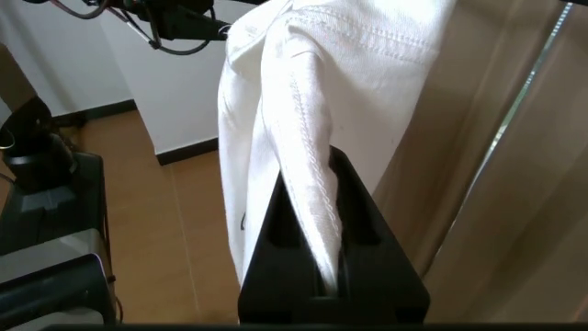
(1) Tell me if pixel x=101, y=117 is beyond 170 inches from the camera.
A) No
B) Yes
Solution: A
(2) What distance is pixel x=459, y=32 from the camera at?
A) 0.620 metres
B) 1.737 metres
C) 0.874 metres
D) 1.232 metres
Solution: A
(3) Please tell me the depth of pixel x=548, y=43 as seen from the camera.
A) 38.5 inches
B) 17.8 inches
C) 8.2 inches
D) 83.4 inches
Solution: B
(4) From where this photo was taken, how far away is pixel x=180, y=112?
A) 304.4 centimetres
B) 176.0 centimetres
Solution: B
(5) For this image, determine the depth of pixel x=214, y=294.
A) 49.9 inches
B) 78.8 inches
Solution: A
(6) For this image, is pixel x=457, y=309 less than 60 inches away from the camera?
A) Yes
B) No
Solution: A
